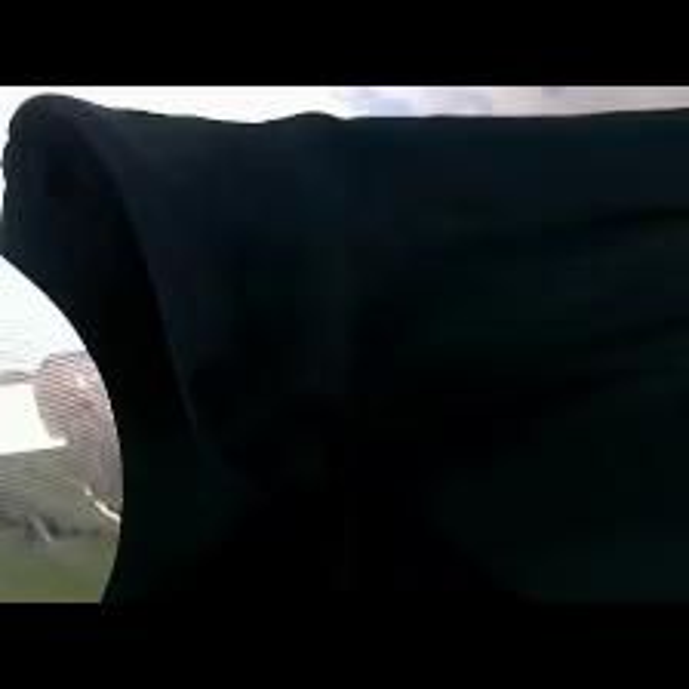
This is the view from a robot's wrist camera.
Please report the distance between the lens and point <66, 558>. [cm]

25.2 centimeters.

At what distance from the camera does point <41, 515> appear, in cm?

24.7 centimeters.

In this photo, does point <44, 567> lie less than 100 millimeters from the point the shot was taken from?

No.

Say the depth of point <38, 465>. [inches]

9.6 inches.

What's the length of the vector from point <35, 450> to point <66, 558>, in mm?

40 millimeters.

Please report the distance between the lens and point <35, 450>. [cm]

24.2 centimeters.

